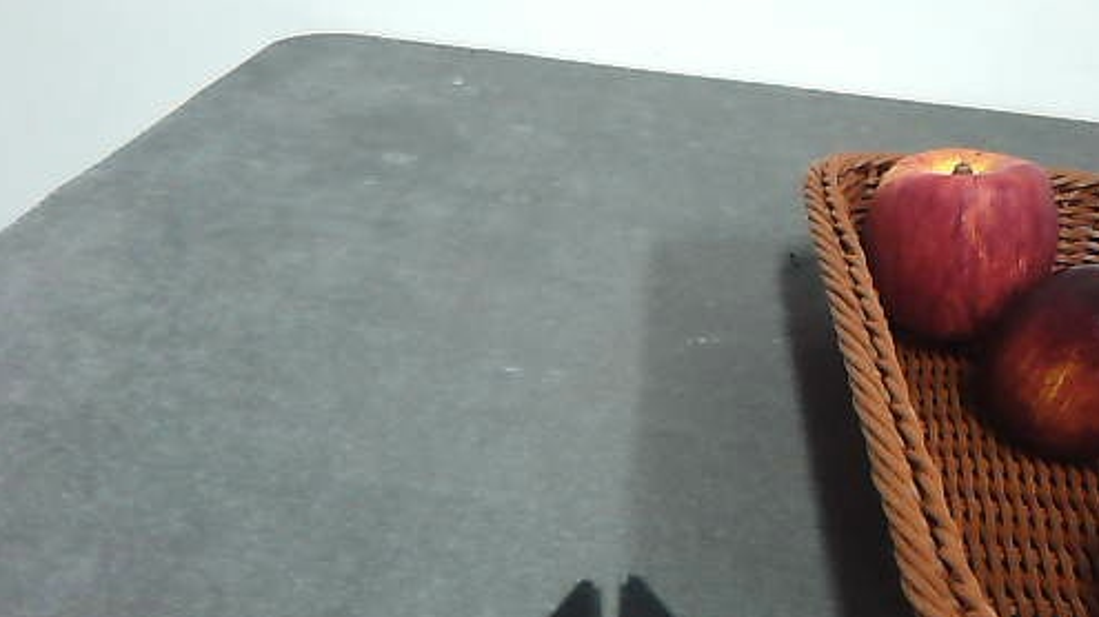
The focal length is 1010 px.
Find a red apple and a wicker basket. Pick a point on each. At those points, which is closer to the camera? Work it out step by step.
Red apple: pixel (962, 223), depth ≈ 35.7 cm
Wicker basket: pixel (1002, 531), depth ≈ 30.6 cm
Depths: 30.6 < 35.7
Closer to the camera: wicker basket
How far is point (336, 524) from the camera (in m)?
0.296
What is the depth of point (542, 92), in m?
0.656
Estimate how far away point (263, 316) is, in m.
0.390
